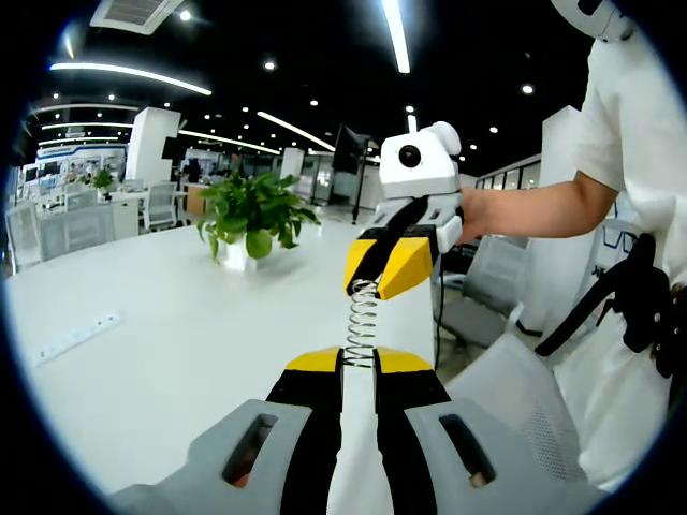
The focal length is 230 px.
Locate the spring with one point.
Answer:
[363,319]

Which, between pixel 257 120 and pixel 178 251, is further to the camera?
pixel 257 120

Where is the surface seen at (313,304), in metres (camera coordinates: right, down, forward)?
(-0.093, 0.128, 0.541)

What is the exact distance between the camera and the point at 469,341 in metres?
1.058

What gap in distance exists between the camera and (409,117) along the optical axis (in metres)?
3.976

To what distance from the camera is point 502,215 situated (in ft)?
0.820

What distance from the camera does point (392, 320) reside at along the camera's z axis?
53.3 cm

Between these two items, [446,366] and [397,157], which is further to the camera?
[446,366]

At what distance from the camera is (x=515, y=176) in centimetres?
373.2

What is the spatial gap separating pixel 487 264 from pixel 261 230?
151.4cm

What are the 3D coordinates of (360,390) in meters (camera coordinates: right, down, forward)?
(0.012, 0.215, 0.306)

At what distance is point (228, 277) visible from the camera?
0.571 meters

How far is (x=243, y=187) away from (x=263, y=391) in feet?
1.706

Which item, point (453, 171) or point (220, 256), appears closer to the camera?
point (453, 171)

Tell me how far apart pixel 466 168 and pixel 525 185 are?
265.4cm

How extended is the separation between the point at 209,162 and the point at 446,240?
705.7 centimetres

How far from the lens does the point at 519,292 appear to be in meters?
1.322

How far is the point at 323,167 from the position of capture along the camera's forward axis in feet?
18.185
